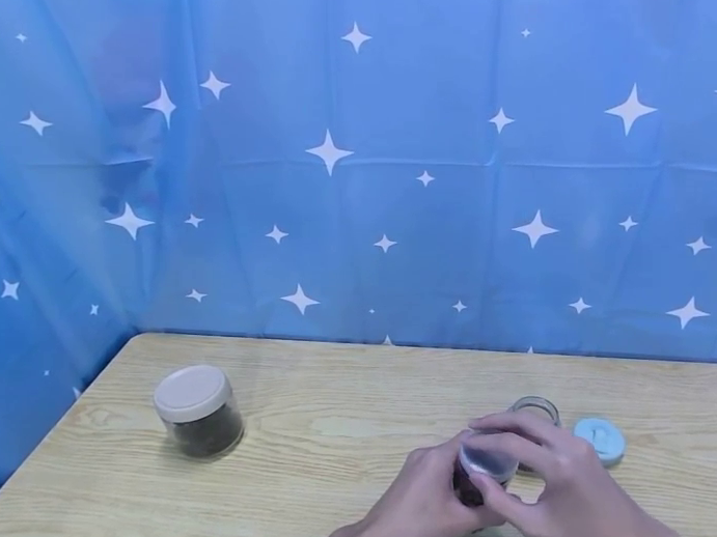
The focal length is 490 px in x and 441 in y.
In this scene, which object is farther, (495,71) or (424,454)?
(495,71)

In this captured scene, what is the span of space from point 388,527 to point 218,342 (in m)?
0.513

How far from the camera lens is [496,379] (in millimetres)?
735

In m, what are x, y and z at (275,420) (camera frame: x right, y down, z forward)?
(-0.110, 0.232, 0.704)

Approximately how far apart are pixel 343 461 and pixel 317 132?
464 millimetres

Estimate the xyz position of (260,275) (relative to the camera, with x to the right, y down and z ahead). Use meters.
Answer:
(-0.146, 0.012, 0.785)

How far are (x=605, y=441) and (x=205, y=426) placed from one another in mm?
501

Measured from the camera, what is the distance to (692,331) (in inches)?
27.39

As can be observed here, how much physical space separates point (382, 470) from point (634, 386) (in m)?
0.398

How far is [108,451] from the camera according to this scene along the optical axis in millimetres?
687

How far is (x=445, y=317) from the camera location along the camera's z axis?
76.4cm

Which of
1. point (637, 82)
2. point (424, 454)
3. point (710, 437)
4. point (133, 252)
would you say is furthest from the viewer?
point (133, 252)

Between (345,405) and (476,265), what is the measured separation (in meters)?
0.293

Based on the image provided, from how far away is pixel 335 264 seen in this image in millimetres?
752

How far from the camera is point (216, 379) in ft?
2.085

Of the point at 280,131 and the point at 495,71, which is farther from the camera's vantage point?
the point at 280,131

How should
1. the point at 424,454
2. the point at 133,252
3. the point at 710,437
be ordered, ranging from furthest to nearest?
the point at 133,252
the point at 710,437
the point at 424,454

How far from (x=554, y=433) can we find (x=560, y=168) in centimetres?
37.7

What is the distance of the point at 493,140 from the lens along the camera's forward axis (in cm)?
59.7

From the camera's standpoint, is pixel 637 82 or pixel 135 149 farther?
pixel 135 149

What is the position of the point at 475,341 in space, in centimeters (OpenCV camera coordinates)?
(19.2, 13.3, 78.5)

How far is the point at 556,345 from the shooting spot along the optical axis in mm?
759

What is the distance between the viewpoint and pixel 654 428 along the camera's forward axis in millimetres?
630
